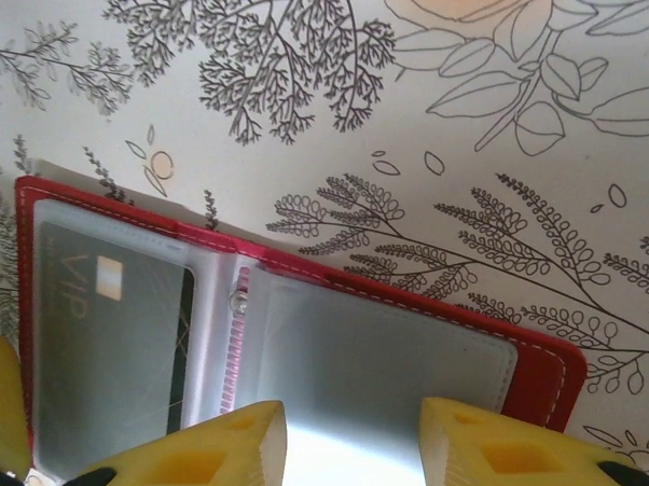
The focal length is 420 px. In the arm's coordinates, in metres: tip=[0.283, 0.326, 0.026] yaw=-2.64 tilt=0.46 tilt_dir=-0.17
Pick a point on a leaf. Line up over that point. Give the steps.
Leaf: at (489, 92)
Spot straight below the gripper: (367, 399)
Offset right in the picture ~ 0.026 m
Offset up in the picture ~ 0.069 m
Picture right, in the arm's axes = (cos(yaw), sin(yaw)) = (cos(-2.64), sin(-2.64)) = (-0.877, -0.481)
Picture up, in the arm's axes = (-sin(yaw), cos(yaw)) = (0.481, -0.877)
Move = offset right * picture right + offset up * picture up = 0.026 * (-0.877, -0.481) + 0.069 * (0.481, -0.877) = (0.010, -0.073) m
Goal = tip + move = (0.283, 0.326) + (0.010, -0.073) = (0.293, 0.253) m
Length of the move = sqrt(0.010**2 + (-0.073)**2) = 0.074 m
Lined up to begin with (within 0.02 m)? 0.074 >= 0.02, so no
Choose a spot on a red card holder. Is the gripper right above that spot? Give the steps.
Red card holder: at (544, 379)
Spot straight below the gripper: (367, 399)
Offset right in the picture ~ 0.038 m
Offset up in the picture ~ 0.010 m
Picture right, in the arm's axes = (cos(yaw), sin(yaw)) = (cos(-2.64), sin(-2.64)) = (-0.877, -0.481)
Picture up, in the arm's axes = (-sin(yaw), cos(yaw)) = (0.481, -0.877)
Move = offset right * picture right + offset up * picture up = 0.038 * (-0.877, -0.481) + 0.010 * (0.481, -0.877) = (-0.029, -0.027) m
Goal = tip + move = (0.283, 0.326) + (-0.029, -0.027) = (0.254, 0.299) m
Length of the move = sqrt((-0.029)**2 + (-0.027)**2) = 0.040 m
Lined up (within 0.02 m)? 0.040 >= 0.02, so no
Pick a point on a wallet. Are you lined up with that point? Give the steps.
Wallet: at (164, 323)
Spot straight below the gripper: (367, 399)
Offset right in the picture ~ -0.054 m
Offset up in the picture ~ 0.017 m
Picture right, in the arm's axes = (cos(yaw), sin(yaw)) = (cos(-2.64), sin(-2.64)) = (-0.877, -0.481)
Picture up, in the arm's axes = (-sin(yaw), cos(yaw)) = (0.481, -0.877)
Move = offset right * picture right + offset up * picture up = -0.054 * (-0.877, -0.481) + 0.017 * (0.481, -0.877) = (0.056, 0.011) m
Goal = tip + move = (0.283, 0.326) + (0.056, 0.011) = (0.339, 0.337) m
Length of the move = sqrt(0.056**2 + 0.011**2) = 0.057 m
Lined up (within 0.02 m)? 0.057 >= 0.02, so no
